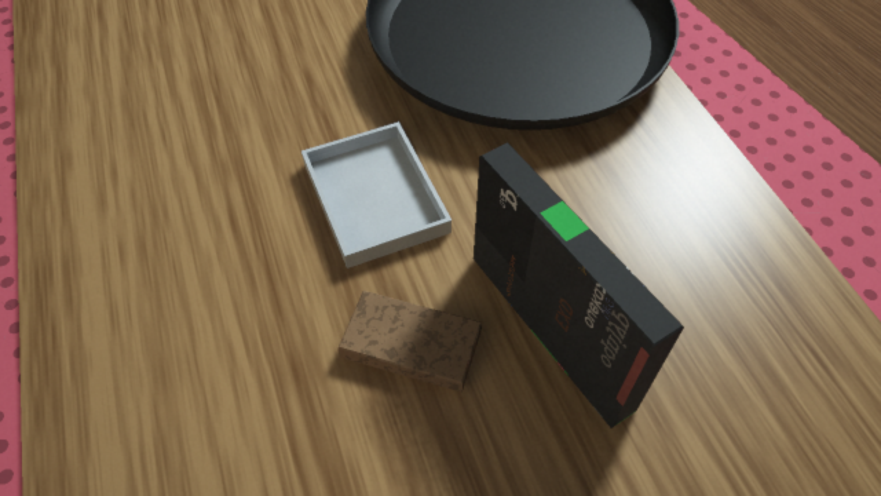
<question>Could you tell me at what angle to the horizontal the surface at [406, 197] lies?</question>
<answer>about 0°</answer>
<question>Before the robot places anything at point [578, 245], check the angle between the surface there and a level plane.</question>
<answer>about 0°</answer>
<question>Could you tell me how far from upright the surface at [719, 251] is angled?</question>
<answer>about 90°</answer>
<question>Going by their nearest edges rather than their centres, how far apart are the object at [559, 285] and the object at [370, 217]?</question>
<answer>about 0.9 inches</answer>
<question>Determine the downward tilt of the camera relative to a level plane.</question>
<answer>about 55°</answer>
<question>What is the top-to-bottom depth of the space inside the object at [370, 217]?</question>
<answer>about 0.4 inches</answer>
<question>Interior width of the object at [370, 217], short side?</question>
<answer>about 2.3 inches</answer>
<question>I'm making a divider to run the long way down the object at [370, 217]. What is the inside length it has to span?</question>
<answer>about 3.1 inches</answer>
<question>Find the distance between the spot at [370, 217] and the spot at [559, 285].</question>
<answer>about 5.4 inches</answer>
